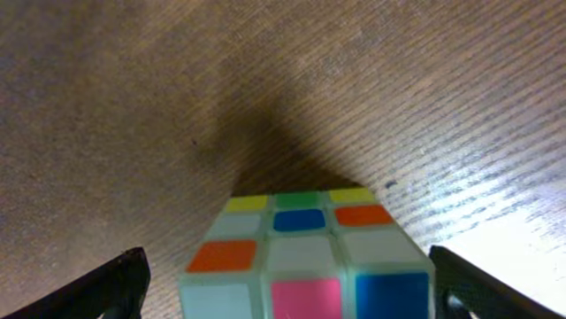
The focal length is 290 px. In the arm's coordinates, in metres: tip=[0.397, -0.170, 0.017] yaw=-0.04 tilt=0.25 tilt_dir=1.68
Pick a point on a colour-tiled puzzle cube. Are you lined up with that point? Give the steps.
Colour-tiled puzzle cube: at (307, 255)
Going straight down, the gripper lands at: (282, 232)
Gap right in the picture ≈ 0.007 m
Gap up in the picture ≈ 0.015 m, after correcting for the viewing angle (in raw pixels, the point is below the landing spot)
Picture right, in the arm's axes = (cos(yaw), sin(yaw)) = (cos(-0.04), sin(-0.04)) = (0.999, -0.040)
Picture up, in the arm's axes = (-sin(yaw), cos(yaw)) = (0.040, 0.999)
Move = gap right · picture right + gap up · picture up = 0.007 · (0.999, -0.040) + 0.015 · (0.040, 0.999) = (0.008, 0.015) m
Goal = tip + move = (0.397, -0.170) + (0.008, 0.015) = (0.405, -0.155) m
Distance to move = √(0.008² + 0.015²) = 0.017 m
Lined up (within 0.02 m)? 0.017 < 0.02, so yes
